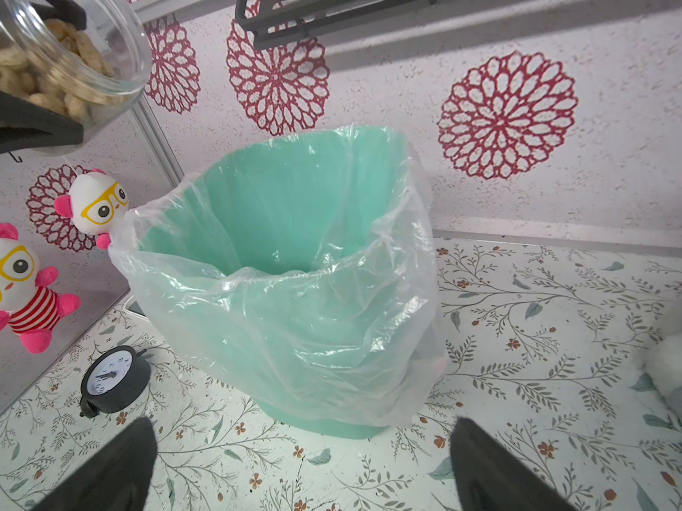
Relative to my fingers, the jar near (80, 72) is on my left.
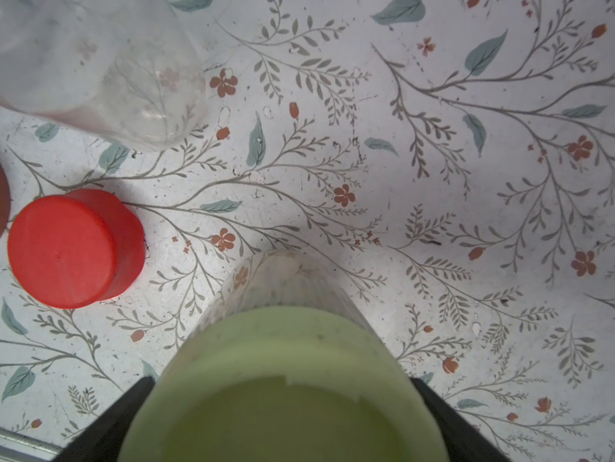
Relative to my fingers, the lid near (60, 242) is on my left.
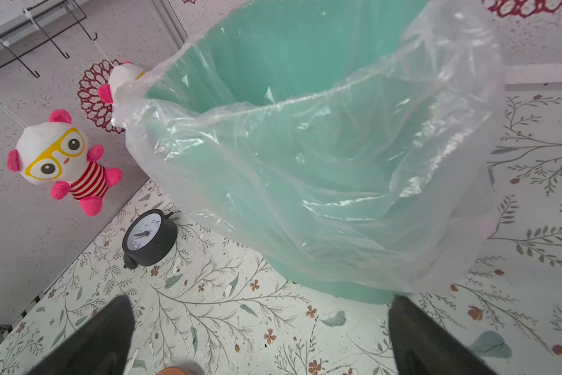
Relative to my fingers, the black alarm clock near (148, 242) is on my left.
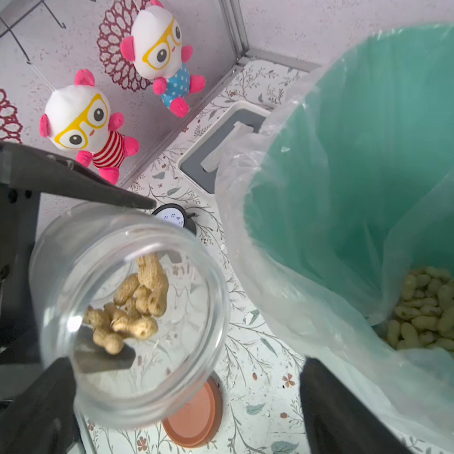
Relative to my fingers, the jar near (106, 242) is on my left.
